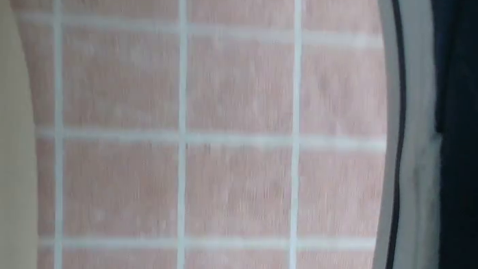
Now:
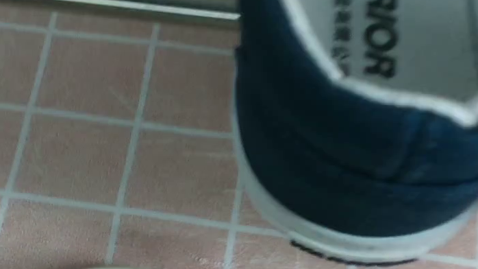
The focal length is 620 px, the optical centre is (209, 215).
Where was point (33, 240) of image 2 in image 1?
out of view
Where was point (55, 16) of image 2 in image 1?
out of view
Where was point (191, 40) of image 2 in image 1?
out of view
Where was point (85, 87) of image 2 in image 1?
out of view
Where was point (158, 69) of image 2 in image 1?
out of view
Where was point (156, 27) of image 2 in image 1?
out of view
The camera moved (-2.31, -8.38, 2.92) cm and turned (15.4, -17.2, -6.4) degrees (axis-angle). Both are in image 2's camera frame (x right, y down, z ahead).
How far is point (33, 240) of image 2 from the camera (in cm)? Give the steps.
In image 1: out of view, so can't triangulate
Depth by eye ≈ 25.6 cm
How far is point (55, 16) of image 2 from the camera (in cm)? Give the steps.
In image 1: out of view, so can't triangulate
Depth by eye ≈ 28.8 cm
